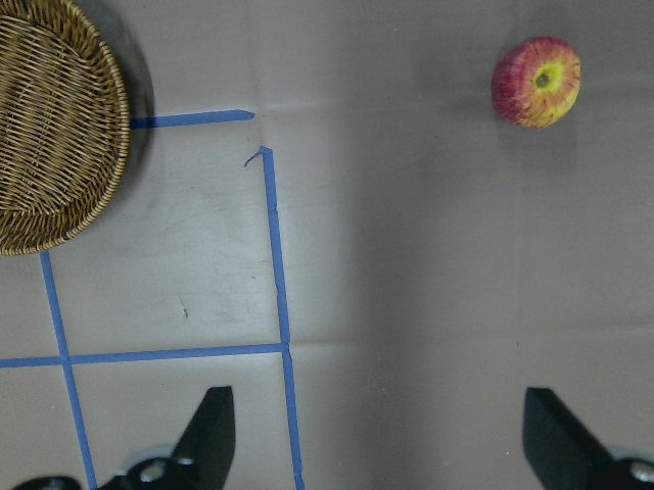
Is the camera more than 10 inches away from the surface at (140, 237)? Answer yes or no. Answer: Yes
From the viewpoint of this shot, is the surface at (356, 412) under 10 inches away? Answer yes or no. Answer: No
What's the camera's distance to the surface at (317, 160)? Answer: 17.6 inches
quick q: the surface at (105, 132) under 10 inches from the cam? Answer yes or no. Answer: No
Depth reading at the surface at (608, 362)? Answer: 19.0 inches
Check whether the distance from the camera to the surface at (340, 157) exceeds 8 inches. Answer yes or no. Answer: Yes
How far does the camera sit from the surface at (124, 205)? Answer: 18.2 inches
